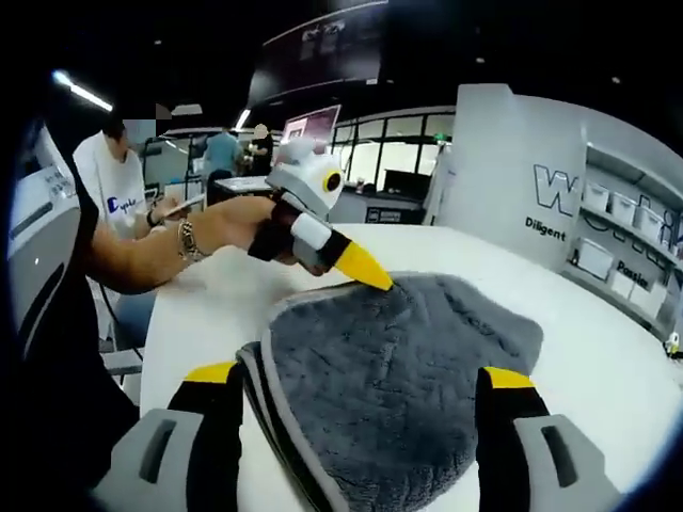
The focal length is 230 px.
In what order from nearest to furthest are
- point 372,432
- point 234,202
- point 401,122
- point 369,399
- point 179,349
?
1. point 372,432
2. point 369,399
3. point 179,349
4. point 234,202
5. point 401,122

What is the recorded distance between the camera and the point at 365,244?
58.3 centimetres

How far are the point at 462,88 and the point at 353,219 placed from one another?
242.4 cm

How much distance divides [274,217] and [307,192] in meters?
0.045

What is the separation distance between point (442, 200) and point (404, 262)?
2388 millimetres

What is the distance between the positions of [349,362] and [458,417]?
0.314 feet

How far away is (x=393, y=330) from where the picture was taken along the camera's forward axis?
0.669ft

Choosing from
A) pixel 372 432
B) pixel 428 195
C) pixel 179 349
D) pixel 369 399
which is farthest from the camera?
pixel 428 195

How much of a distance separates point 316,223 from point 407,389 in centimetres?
15.3

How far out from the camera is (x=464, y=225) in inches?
100.17

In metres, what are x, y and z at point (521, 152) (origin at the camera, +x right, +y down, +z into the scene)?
(1.949, -1.319, 1.828)

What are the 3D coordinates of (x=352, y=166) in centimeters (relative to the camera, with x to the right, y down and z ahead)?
(-2.2, -230.7, 493.6)

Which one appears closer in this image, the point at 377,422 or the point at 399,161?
the point at 377,422

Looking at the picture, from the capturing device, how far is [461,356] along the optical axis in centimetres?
18.3

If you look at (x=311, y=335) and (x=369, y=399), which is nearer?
(x=369, y=399)

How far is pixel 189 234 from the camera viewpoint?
228 millimetres

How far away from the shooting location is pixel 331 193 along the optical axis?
0.832 ft

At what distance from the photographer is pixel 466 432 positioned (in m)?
0.106

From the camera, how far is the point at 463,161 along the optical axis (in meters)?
2.383

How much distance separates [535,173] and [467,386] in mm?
2796

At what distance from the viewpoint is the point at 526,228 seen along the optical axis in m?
1.992

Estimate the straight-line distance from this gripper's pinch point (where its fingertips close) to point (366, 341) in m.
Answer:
0.061

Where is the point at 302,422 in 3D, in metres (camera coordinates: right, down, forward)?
(-0.031, 0.097, 0.111)

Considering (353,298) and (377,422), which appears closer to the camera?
(377,422)

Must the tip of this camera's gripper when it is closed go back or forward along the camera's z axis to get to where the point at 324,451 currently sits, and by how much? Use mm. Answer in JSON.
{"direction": "back", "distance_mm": 33}

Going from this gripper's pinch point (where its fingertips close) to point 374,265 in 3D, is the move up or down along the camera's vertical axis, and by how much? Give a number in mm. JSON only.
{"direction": "up", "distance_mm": 55}

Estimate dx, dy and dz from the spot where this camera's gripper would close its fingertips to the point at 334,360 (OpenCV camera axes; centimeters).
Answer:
(-2.6, 1.9, 3.8)
